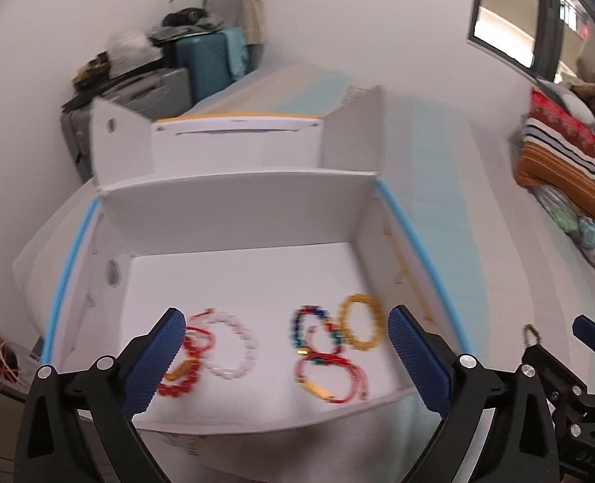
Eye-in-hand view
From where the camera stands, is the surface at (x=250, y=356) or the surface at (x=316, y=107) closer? The surface at (x=250, y=356).
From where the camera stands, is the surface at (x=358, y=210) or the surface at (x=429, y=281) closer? The surface at (x=429, y=281).
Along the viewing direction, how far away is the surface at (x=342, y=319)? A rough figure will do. The surface at (x=342, y=319) sits about 28 cm away.
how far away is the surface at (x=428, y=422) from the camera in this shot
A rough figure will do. The camera is 20 cm from the surface at (x=428, y=422).
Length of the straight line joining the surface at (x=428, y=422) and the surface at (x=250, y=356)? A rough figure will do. Estimated: 22 cm.
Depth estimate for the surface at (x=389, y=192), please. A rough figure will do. About 27 cm.
